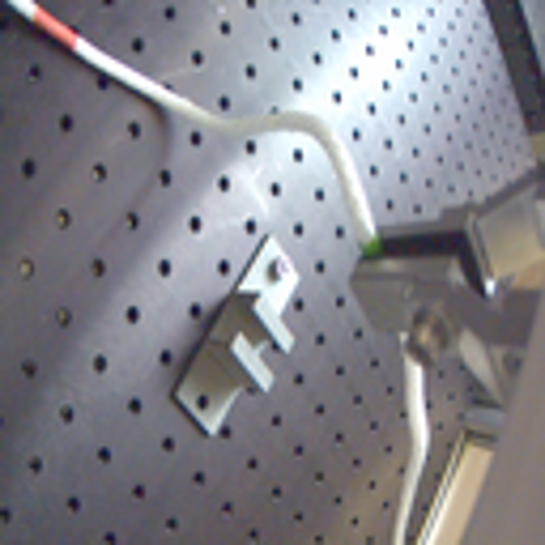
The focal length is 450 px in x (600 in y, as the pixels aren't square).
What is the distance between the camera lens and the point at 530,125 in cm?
79.2

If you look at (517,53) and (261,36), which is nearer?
(261,36)

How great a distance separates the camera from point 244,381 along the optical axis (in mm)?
233

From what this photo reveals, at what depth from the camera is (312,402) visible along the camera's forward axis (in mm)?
279

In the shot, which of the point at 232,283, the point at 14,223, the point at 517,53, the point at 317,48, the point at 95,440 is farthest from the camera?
the point at 517,53

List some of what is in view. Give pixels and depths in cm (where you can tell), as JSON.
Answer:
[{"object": "cable", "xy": [321, 138]}, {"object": "fixture", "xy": [244, 342], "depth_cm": 21.7}]

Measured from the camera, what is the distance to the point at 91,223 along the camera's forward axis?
19.9 cm

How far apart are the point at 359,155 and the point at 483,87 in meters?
0.210

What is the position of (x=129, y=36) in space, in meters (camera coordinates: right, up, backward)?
(-0.075, 0.092, -0.208)

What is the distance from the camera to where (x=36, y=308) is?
0.184 meters

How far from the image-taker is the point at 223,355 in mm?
226

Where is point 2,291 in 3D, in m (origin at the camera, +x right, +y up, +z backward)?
(-0.122, -0.005, -0.175)

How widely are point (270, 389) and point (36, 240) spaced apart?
144mm

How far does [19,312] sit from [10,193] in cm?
4.1

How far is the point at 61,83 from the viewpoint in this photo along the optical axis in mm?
188

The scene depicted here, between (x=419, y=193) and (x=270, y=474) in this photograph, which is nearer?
(x=270, y=474)

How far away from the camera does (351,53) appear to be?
0.300 m

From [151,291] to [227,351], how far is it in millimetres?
44
